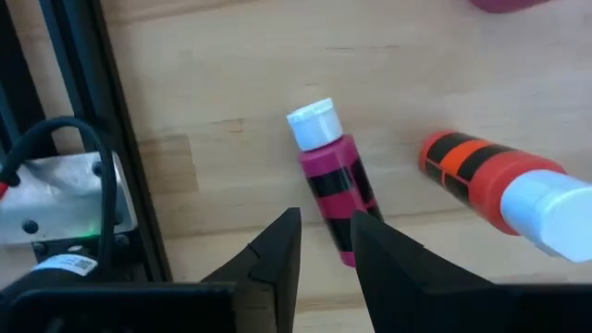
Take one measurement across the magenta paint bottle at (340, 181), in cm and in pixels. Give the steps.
True size: about 3.1 cm
Opposite edges: (313, 192), (364, 173)
Apparent size = sqrt((364 - 313)^2 + (192 - 173)^2) = 54 px
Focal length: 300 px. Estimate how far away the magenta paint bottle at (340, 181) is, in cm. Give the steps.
Depth = focal length * true size / apparent size = 300 * 3.1 / 54 = 17.2 cm
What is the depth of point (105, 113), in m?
0.170
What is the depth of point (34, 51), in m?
0.178
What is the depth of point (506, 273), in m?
0.214
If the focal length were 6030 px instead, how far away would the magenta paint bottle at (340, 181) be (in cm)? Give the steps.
Depth = focal length * true size / apparent size = 6030 * 3.1 / 54 = 346.2 cm
